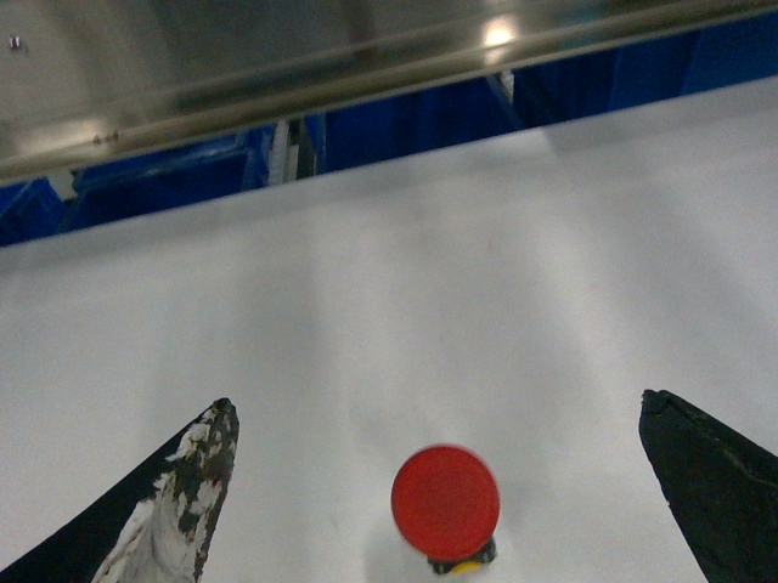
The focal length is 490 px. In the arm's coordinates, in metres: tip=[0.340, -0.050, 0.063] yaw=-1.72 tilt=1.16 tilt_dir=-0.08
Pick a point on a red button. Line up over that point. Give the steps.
Red button: at (445, 501)
Spot straight below the gripper: (465, 509)
Gap right in the image ≈ -0.008 m
Gap up in the image ≈ 0.003 m
Image right, in the arm's axes = (cos(yaw), sin(yaw)) = (cos(-1.72), sin(-1.72)) = (-0.149, -0.989)
Image up, in the arm's axes = (-sin(yaw), cos(yaw)) = (0.989, -0.149)
Move = gap right × image right + gap up × image up = -0.008 × (-0.149, -0.989) + 0.003 × (0.989, -0.149) = (0.004, 0.007) m
Goal = tip + move = (0.340, -0.050) + (0.004, 0.007) = (0.344, -0.043) m
Distance to move = √(0.004² + 0.007²) = 0.008 m
Already lined up (within 0.02 m)? 0.008 < 0.02, so yes
